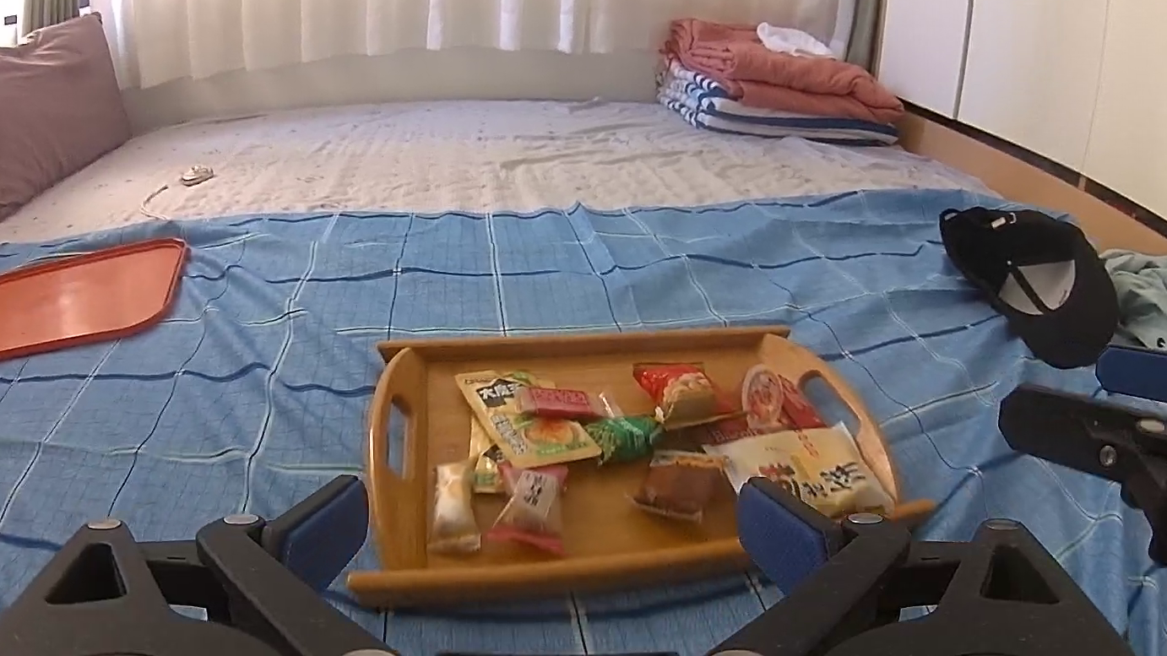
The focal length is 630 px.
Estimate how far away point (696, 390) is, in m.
0.452
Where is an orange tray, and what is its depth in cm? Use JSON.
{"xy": [117, 291], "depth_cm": 62.2}
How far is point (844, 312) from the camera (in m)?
0.637
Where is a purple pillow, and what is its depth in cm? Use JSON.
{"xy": [46, 127], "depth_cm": 102.6}
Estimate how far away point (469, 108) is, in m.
1.518
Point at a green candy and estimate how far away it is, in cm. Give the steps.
Location: (624, 436)
Endpoints: (594, 442), (659, 435)
Apparent span = √((659 - 594)² + (442 - 435)²) = 65 px
Real span ≈ 4.5 cm
Depth = focal length × real span / apparent span = 630 × 4.5 / 65 = 43.6 cm
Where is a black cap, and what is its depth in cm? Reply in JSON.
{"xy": [1036, 268], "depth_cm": 70.7}
